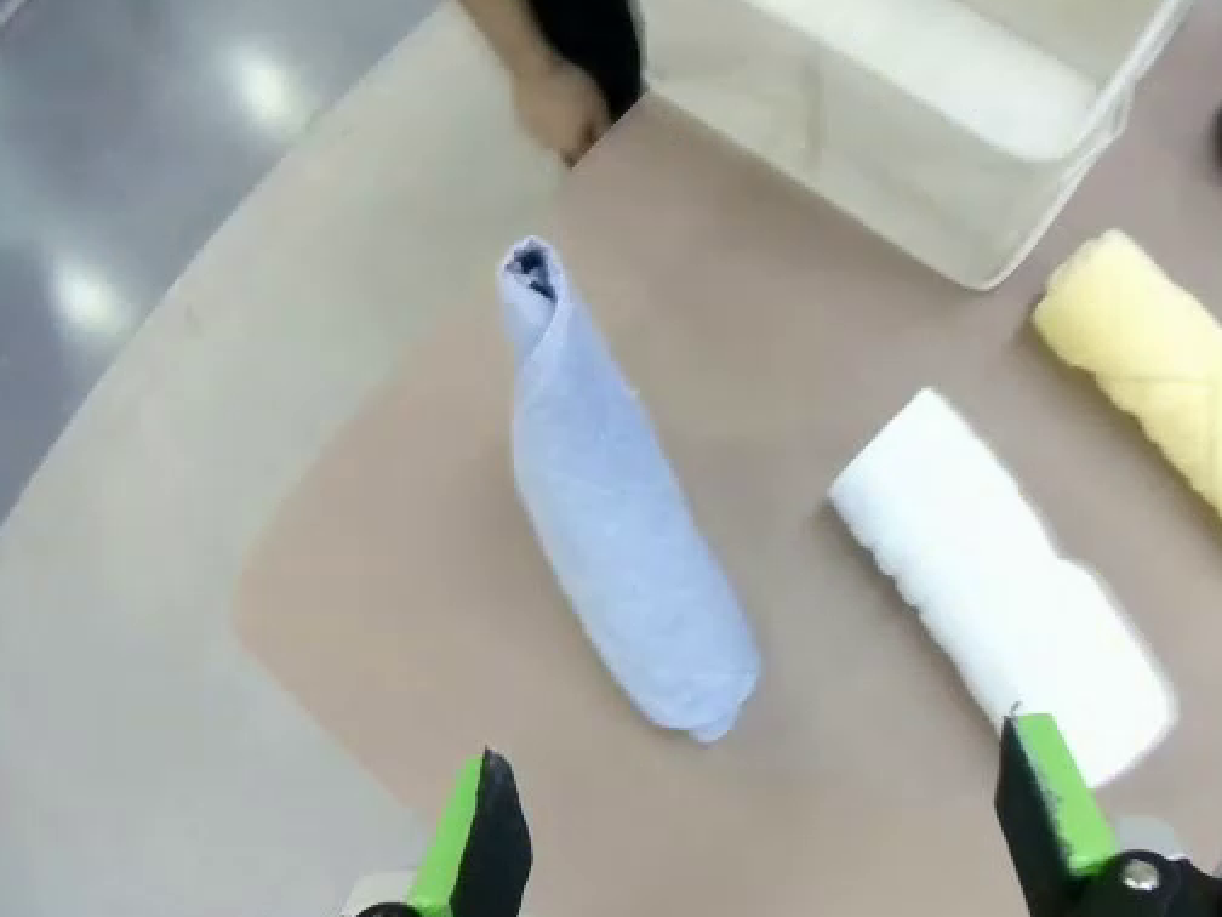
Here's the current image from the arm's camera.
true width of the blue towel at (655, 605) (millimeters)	67
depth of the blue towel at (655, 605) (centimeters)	41
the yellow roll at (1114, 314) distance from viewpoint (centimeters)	43
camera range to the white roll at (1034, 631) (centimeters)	40
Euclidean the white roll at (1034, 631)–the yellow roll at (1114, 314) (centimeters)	18
